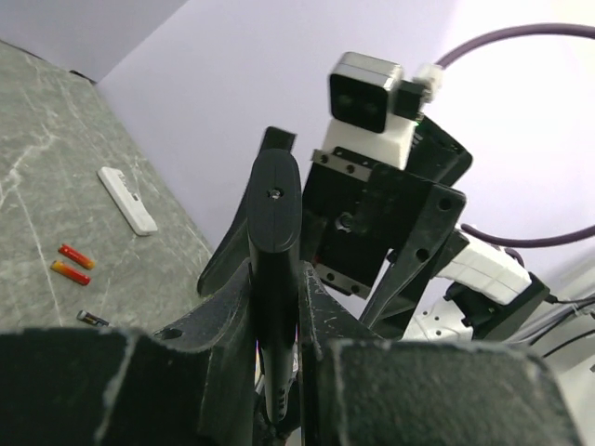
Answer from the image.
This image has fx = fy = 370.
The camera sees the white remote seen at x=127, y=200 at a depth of 0.59 meters.
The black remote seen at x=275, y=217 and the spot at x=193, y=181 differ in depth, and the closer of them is the black remote seen at x=275, y=217.
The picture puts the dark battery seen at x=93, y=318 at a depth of 0.40 meters.
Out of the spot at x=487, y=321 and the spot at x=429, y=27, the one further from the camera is the spot at x=429, y=27.
